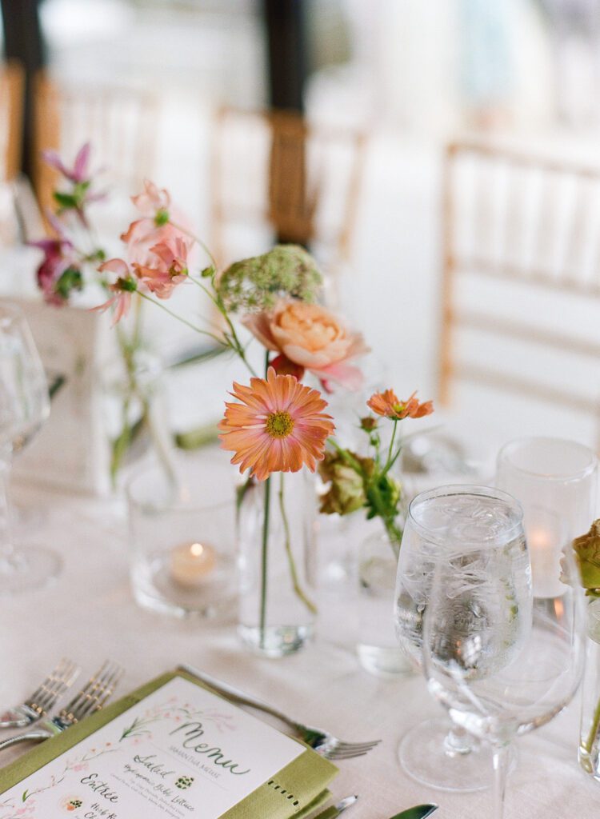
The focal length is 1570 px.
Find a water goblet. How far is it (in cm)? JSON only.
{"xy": [414, 581], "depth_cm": 88.5}
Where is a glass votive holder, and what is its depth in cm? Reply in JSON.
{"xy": [181, 549], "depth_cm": 114.7}
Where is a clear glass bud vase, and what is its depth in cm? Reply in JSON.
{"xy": [275, 564], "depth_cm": 105.5}
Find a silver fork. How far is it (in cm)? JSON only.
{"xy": [302, 730], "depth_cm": 96.7}
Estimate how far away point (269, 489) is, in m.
1.029
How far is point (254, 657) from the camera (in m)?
1.059
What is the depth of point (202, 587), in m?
1.139
